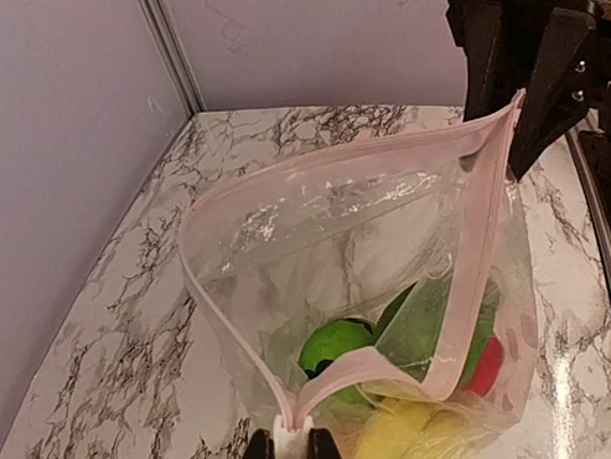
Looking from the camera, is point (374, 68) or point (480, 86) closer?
point (480, 86)

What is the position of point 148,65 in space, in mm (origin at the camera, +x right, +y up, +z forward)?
(-294, 310, 708)

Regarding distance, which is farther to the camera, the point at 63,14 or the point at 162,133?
the point at 162,133

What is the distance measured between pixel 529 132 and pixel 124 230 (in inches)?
24.13

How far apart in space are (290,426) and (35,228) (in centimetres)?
55.7

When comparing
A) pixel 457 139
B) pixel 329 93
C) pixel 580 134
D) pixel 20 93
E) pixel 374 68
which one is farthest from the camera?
pixel 329 93

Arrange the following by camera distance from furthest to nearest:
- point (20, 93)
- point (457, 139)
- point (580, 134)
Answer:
point (580, 134) → point (20, 93) → point (457, 139)

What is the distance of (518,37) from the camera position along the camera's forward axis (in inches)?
6.78

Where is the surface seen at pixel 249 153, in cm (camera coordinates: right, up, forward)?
(-9.4, 12.9, 69.5)

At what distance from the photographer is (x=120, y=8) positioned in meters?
0.617

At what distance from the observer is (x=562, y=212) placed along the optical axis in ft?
1.587

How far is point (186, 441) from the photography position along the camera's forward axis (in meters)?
0.387

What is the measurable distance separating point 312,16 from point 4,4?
49.2 cm

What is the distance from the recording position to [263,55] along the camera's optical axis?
2.420ft

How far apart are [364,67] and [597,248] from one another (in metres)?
0.487

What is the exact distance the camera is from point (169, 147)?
771mm

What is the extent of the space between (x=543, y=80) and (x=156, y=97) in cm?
73.7

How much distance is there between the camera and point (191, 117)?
0.847m

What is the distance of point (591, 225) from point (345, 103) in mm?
492

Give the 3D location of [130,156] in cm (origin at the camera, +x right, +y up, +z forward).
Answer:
(-30.8, 12.9, 68.8)

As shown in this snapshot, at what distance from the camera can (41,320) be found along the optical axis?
508 mm

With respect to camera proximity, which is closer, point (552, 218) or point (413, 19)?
point (552, 218)

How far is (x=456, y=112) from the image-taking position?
2.188 ft
